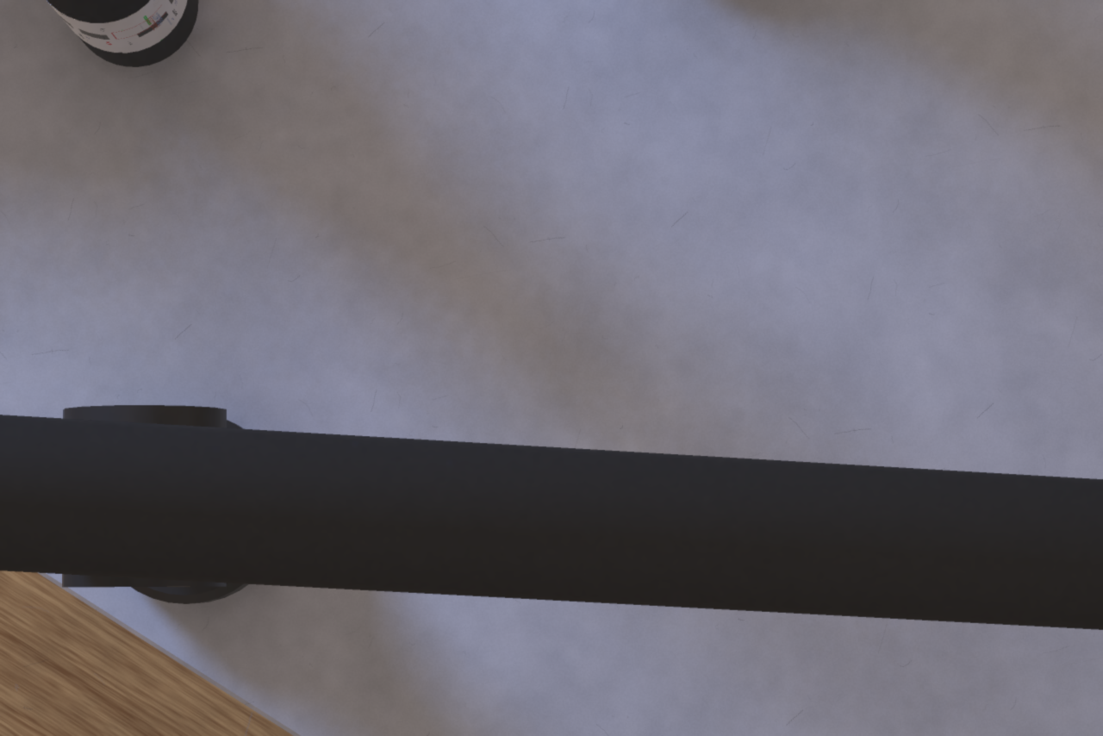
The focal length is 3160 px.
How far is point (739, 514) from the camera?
104.6cm

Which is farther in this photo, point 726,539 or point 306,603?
point 306,603

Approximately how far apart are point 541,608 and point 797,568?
0.421 meters

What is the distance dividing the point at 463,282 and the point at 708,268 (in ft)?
0.375

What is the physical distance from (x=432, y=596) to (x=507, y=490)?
42.6 centimetres

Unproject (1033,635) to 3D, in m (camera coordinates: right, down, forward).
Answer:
(0.222, 0.123, 1.457)

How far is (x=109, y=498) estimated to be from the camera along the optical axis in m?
1.024

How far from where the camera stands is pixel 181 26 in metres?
1.449

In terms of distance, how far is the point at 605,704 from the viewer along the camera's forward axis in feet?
4.775

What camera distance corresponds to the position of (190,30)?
1474 mm

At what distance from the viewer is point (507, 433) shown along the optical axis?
146.4cm

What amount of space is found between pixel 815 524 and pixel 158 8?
0.475 meters

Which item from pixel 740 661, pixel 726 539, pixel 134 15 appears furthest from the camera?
pixel 740 661

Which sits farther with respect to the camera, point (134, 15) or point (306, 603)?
point (306, 603)

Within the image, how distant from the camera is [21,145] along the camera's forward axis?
4.835 feet

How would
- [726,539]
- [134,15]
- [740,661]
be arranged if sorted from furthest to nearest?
[740,661] > [134,15] > [726,539]

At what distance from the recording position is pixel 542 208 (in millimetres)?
1471

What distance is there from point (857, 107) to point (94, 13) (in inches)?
14.33

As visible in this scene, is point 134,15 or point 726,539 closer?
point 726,539

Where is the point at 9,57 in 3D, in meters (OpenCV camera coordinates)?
(-0.253, -0.145, 1.477)

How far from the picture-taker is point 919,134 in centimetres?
147.3

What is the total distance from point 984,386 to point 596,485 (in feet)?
1.512

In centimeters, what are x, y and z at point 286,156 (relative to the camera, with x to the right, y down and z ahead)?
(-12.4, -9.9, 147.3)
